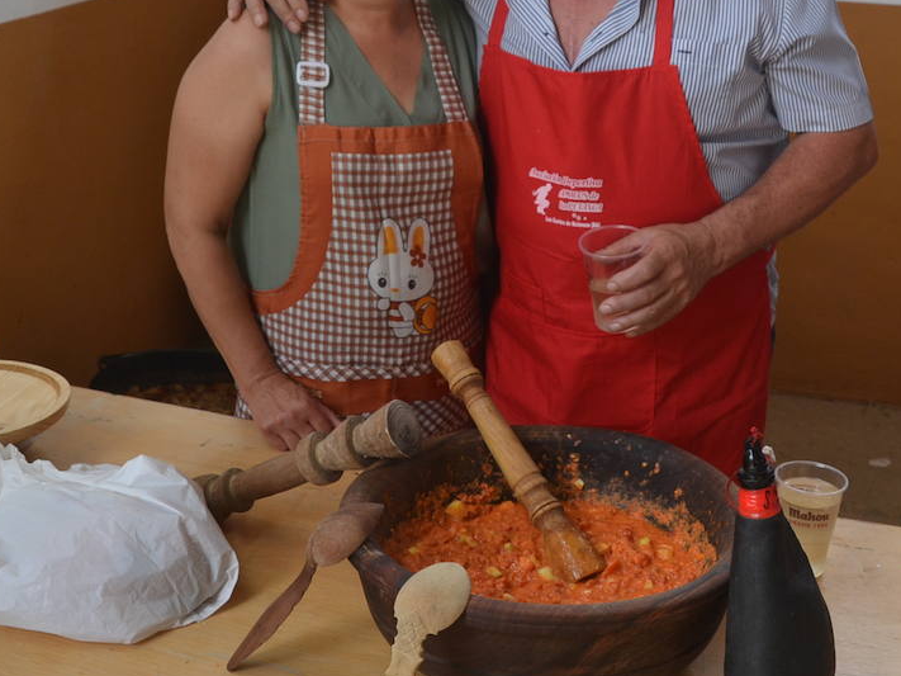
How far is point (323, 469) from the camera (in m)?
1.549
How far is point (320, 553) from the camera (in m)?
1.418
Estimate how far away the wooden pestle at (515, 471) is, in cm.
153.4
